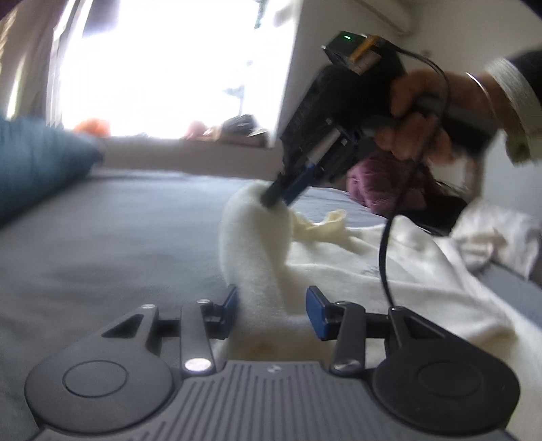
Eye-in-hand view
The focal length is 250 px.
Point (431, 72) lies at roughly 15.2cm from the camera.
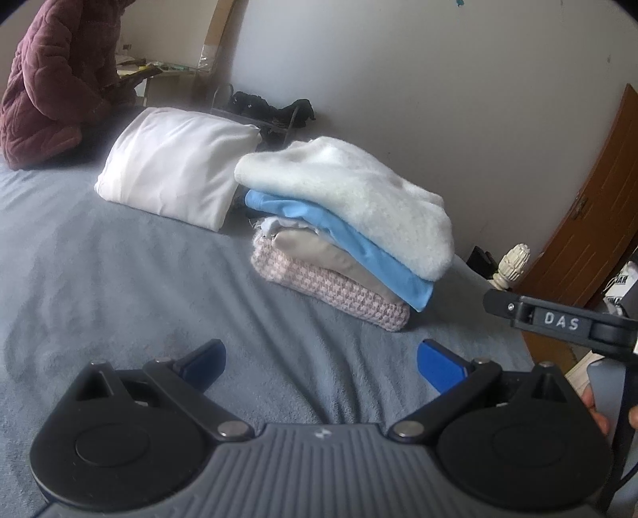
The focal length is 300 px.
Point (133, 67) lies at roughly 105.2cm from the camera.
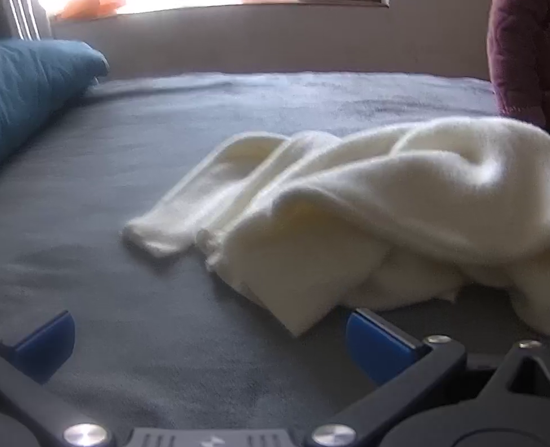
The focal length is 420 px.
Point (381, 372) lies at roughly 11.8cm from the camera.
